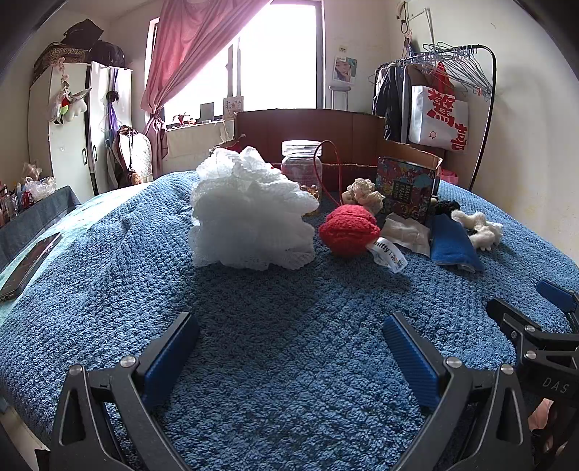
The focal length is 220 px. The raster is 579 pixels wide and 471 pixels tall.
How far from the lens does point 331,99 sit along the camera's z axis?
65.95 inches

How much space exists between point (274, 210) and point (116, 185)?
6.216ft

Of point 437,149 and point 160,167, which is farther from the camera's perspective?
point 160,167

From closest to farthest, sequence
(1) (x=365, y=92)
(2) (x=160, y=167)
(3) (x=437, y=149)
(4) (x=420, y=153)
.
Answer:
1. (4) (x=420, y=153)
2. (3) (x=437, y=149)
3. (1) (x=365, y=92)
4. (2) (x=160, y=167)

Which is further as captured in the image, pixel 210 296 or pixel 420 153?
pixel 420 153

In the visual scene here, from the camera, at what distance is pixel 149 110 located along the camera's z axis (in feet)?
5.236

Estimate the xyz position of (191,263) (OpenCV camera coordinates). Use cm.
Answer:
(-7.1, 1.9, 15.0)

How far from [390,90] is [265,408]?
1.387 metres

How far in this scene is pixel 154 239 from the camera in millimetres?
184

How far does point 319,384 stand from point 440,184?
0.526m

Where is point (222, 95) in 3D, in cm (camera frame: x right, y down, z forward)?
(-61.7, -131.3, 171.7)

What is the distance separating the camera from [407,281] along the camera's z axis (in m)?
0.135

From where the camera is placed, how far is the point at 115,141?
1232 mm

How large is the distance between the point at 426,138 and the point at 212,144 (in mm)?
1683

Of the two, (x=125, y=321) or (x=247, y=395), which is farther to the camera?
(x=125, y=321)

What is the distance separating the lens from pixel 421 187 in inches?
8.18

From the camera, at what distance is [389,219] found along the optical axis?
209 mm

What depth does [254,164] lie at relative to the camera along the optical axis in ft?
0.482

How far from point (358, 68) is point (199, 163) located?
168.9cm

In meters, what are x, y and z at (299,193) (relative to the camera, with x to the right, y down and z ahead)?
(0.007, -0.029, 0.151)

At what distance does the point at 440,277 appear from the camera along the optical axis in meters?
0.137

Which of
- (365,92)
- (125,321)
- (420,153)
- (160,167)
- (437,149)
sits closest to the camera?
(125,321)

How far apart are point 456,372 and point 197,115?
229.7cm
